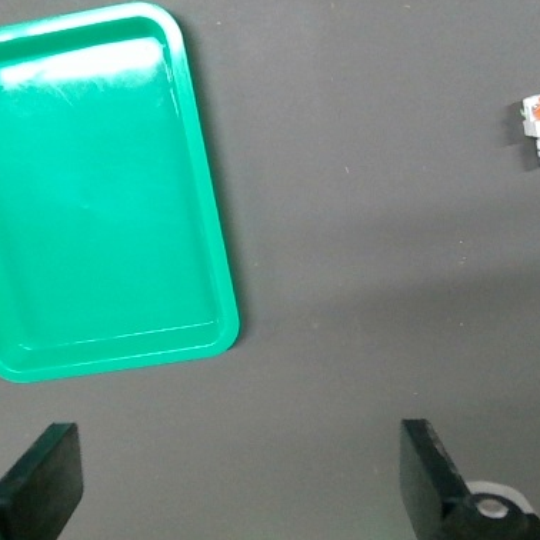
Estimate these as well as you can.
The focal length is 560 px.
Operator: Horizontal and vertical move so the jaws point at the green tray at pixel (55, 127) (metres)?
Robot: Left: 0.200 meters, up: 0.145 meters
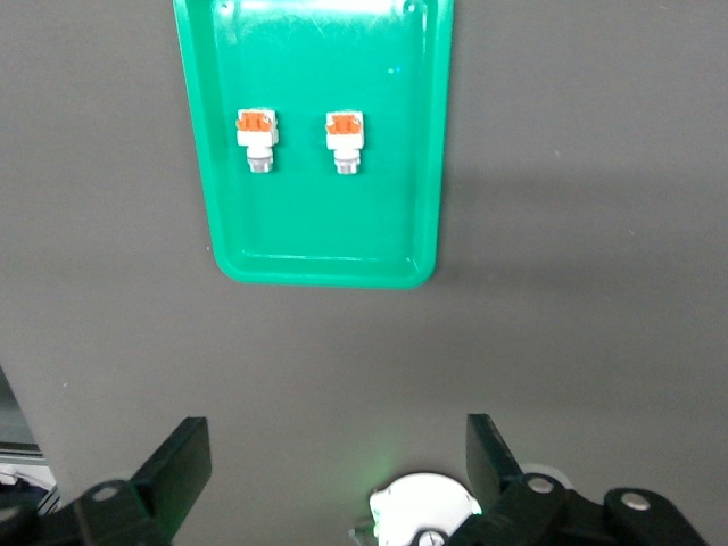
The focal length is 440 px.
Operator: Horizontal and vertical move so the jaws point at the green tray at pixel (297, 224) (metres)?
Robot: Left: 0.075 meters, up: 0.094 meters
